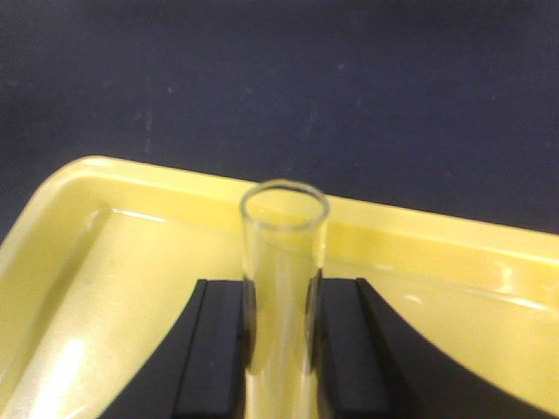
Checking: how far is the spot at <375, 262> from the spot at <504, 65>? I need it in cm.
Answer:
16.1
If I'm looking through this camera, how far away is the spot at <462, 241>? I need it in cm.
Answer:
20.0
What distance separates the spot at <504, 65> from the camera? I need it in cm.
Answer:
28.0
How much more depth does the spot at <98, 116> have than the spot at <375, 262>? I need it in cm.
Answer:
11.9
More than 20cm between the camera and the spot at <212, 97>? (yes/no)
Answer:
Yes.
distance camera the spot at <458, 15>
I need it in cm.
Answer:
30.9
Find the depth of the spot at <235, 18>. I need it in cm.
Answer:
36.5
